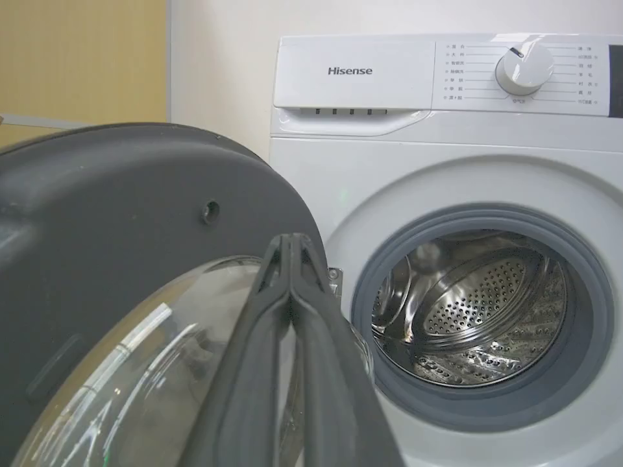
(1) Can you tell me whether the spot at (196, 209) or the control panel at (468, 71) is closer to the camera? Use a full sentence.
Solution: Out of the spot at (196, 209) and the control panel at (468, 71), closest to the camera is the spot at (196, 209).
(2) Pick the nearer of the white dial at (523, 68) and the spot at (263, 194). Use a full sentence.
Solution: From the camera's viewpoint, the closer of the white dial at (523, 68) and the spot at (263, 194) is the spot at (263, 194).
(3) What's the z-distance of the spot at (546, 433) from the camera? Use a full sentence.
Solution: The spot at (546, 433) sits 0.457 m from the camera.
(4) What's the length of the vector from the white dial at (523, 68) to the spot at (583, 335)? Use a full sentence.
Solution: The white dial at (523, 68) and the spot at (583, 335) sit about 0.355 m from each other.
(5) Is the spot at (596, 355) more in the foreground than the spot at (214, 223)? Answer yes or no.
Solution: no
